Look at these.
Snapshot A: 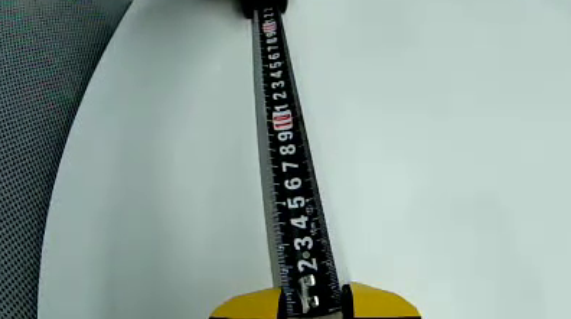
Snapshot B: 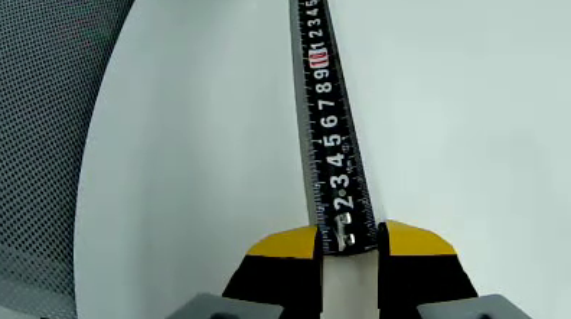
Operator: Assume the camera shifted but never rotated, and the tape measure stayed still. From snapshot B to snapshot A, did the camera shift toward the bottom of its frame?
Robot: no
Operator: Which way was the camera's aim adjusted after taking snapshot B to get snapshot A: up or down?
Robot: up
